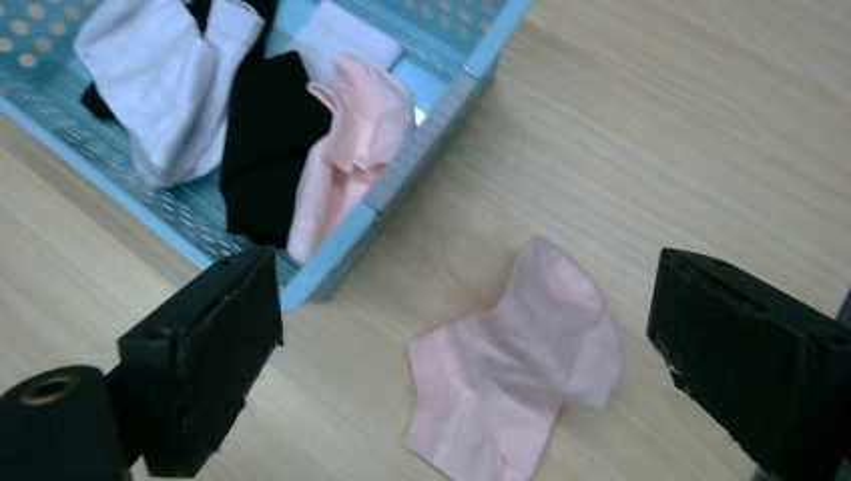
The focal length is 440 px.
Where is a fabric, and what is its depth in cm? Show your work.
Pixel: (524, 359)
Opposite edges: (421, 456), (598, 289)
Span in the image = √((598 − 421)² + (456 − 289)²) = 243 px
Real span ≈ 14.0 cm
Distance from the camera = focal length × real span / span in the image = 440 × 14.0 / 243 = 25.3 cm
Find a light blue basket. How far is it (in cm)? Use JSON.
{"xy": [452, 33], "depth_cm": 28.5}
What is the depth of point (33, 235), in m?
0.29
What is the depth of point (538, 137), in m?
0.28
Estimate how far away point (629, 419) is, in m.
0.24
